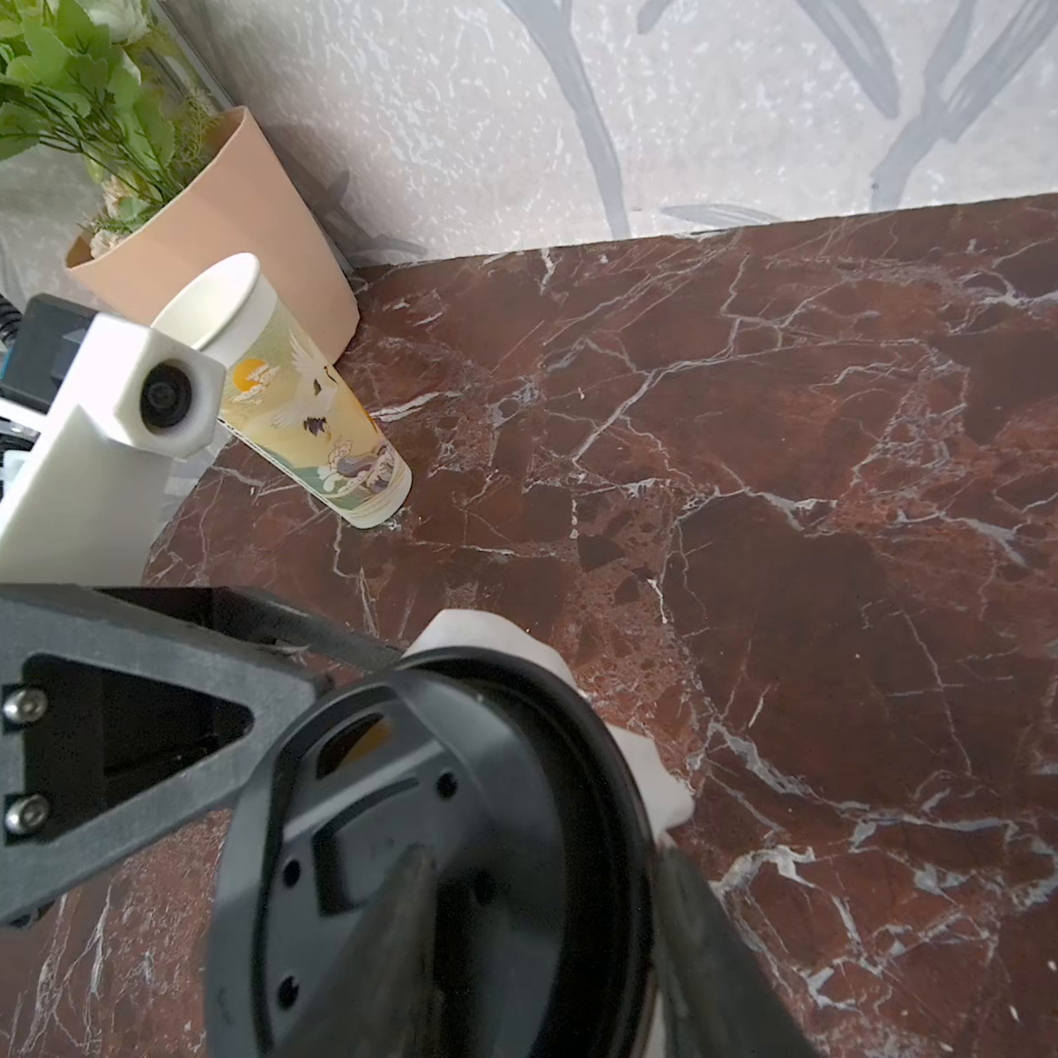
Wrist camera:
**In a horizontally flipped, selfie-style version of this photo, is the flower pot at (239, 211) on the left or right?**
right

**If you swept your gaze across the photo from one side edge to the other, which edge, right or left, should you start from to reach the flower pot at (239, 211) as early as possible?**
left

